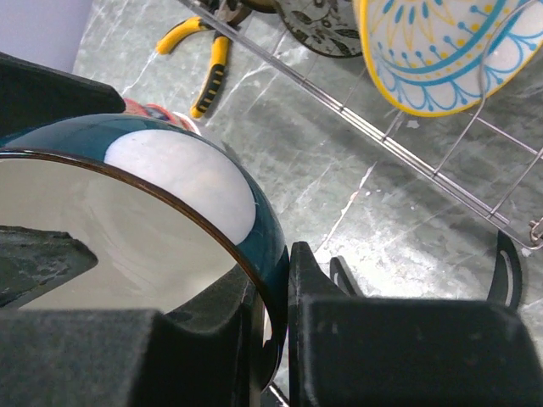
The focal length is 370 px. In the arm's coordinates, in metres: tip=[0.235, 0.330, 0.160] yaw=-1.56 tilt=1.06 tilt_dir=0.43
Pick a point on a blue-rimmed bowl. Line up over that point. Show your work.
Blue-rimmed bowl: at (141, 169)
Where the gripper would land: (409, 234)
Error right in the image ≈ 0.003 m
Error up in the image ≈ 0.025 m
Image right, in the arm's axes = (cos(yaw), sin(yaw)) = (cos(-1.56), sin(-1.56)) = (0.011, -1.000)
Image up, in the arm's axes = (-sin(yaw), cos(yaw)) = (1.000, 0.011)
Move = error right × image right + error up × image up = 0.003 × (0.011, -1.000) + 0.025 × (1.000, 0.011) = (0.025, -0.003) m
Goal = tip + move = (0.235, 0.330) + (0.025, -0.003) = (0.260, 0.327) m
Length of the move = √(0.025² + (-0.003)²) = 0.025 m
Lined up before moving (within 0.02 m)? 0.025 ≥ 0.02, so no
